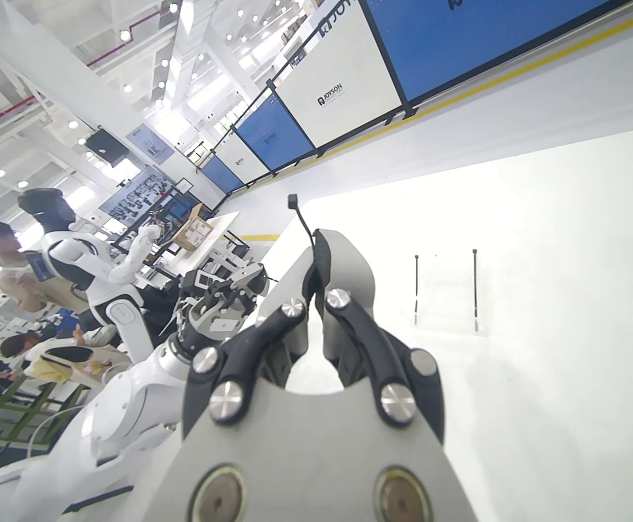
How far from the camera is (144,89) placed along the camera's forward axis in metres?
4.374

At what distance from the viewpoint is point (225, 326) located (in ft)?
1.031

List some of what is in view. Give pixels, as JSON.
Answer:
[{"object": "zip tie", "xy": [294, 200]}]

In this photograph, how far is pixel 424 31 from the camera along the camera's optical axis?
1.658 meters

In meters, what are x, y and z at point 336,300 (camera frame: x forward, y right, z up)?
(0.085, 0.003, -0.021)

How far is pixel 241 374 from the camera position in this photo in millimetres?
62

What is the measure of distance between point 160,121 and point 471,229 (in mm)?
6289

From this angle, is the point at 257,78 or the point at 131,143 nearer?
the point at 131,143

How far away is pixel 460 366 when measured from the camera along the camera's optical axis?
255 mm

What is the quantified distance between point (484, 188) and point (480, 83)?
208.3cm

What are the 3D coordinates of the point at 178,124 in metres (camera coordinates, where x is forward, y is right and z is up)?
(4.857, -3.312, 2.698)

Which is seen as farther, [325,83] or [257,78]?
[257,78]

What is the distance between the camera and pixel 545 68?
1.465m

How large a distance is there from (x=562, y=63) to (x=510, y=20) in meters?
0.438

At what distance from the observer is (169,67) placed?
443.3 centimetres

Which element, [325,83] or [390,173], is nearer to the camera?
[390,173]

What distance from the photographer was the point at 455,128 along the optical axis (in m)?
1.661

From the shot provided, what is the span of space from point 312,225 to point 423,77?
2023 mm
